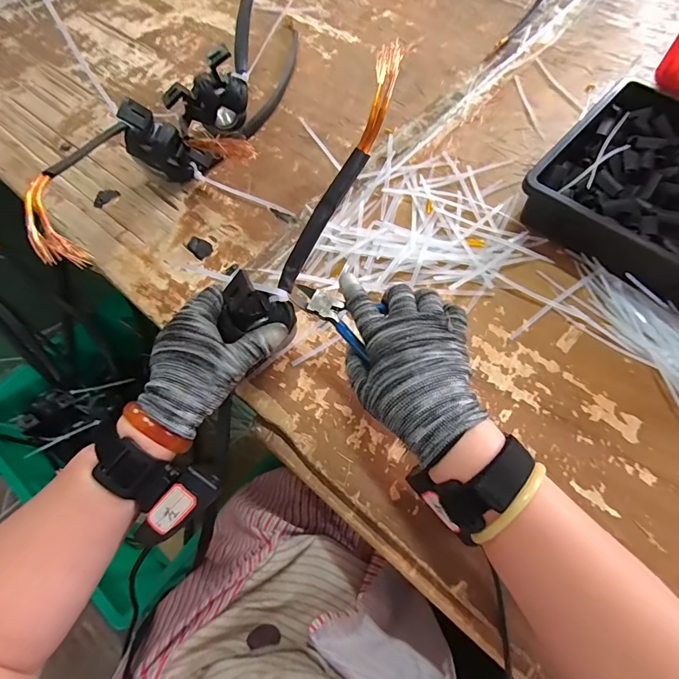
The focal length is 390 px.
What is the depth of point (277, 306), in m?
0.31
